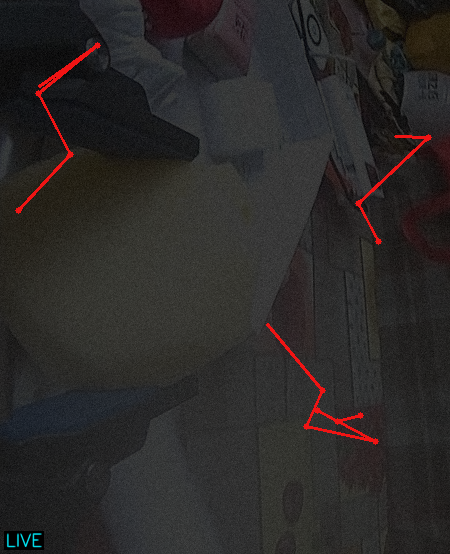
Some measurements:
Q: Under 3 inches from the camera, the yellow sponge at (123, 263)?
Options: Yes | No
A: No
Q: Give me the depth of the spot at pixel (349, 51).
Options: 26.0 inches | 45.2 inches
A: 26.0 inches
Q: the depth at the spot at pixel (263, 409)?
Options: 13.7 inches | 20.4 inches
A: 13.7 inches
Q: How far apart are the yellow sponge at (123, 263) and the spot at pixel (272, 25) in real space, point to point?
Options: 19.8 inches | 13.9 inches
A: 13.9 inches
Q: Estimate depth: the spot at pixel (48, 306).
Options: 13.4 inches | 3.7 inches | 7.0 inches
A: 3.7 inches
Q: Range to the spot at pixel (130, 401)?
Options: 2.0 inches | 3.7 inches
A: 3.7 inches
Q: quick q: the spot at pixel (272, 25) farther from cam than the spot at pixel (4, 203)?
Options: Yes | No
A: Yes
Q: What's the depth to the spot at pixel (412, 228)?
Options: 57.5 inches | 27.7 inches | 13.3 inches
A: 27.7 inches
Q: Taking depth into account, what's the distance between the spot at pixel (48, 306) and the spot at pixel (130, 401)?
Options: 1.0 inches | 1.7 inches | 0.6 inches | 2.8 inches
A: 1.0 inches
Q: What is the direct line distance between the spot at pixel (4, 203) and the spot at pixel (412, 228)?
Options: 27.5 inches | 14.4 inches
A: 27.5 inches
